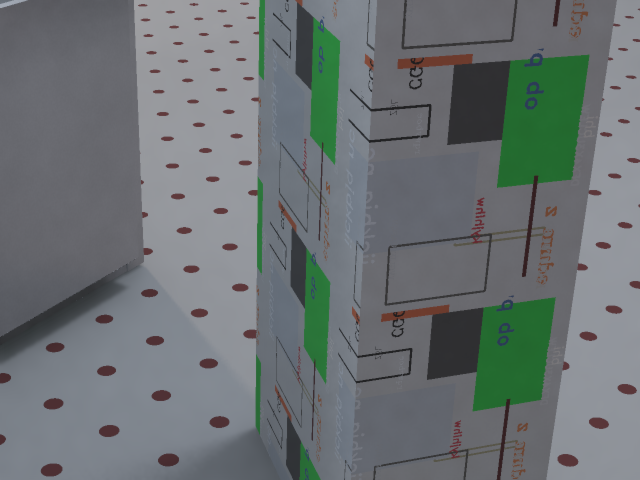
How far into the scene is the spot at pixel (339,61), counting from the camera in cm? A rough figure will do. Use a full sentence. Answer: The image puts the spot at pixel (339,61) at a depth of 29 centimetres.
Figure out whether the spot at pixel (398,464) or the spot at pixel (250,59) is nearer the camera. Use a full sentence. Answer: Of the spot at pixel (250,59) and the spot at pixel (398,464), the camera is closer to the spot at pixel (398,464).
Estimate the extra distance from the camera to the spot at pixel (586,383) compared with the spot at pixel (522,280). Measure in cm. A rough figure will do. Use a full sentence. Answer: In this image, the spot at pixel (586,383) is behind the spot at pixel (522,280) by roughly 15 centimetres.
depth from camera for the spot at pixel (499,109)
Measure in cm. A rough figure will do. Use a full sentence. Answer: From the viewpoint of this photo, the spot at pixel (499,109) is 28 centimetres away.
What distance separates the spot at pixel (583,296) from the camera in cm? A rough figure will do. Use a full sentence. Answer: From where the picture was taken, the spot at pixel (583,296) is about 51 centimetres away.
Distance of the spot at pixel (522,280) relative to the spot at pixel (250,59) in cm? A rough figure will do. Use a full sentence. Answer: A string stretched from the spot at pixel (250,59) to the spot at pixel (522,280) would measure 51 centimetres.
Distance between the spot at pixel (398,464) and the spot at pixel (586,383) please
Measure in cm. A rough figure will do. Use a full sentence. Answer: The spot at pixel (398,464) and the spot at pixel (586,383) sit about 16 centimetres from each other.
